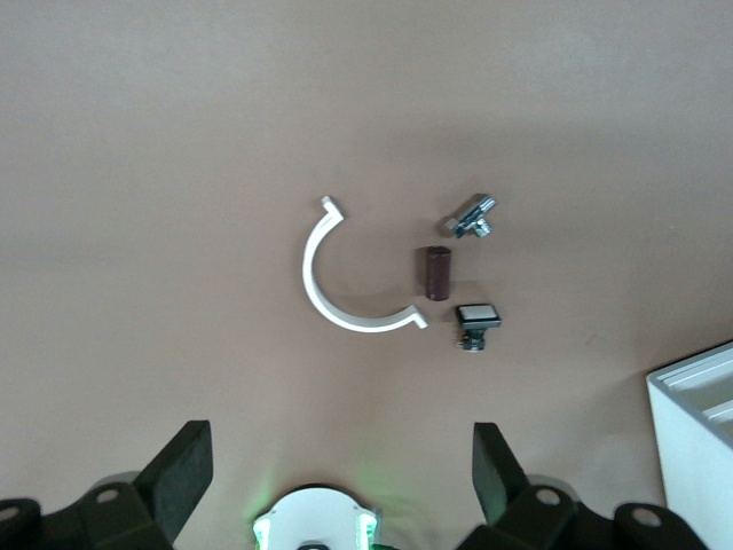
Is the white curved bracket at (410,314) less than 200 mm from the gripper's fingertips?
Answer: No
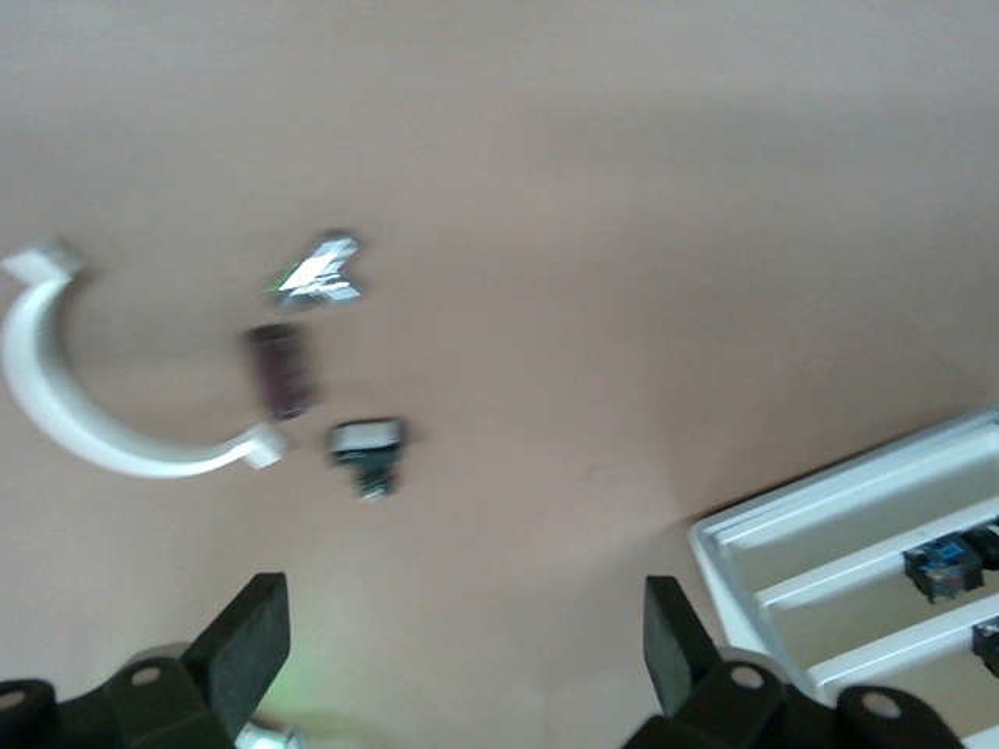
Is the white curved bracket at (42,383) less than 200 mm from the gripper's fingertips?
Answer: No
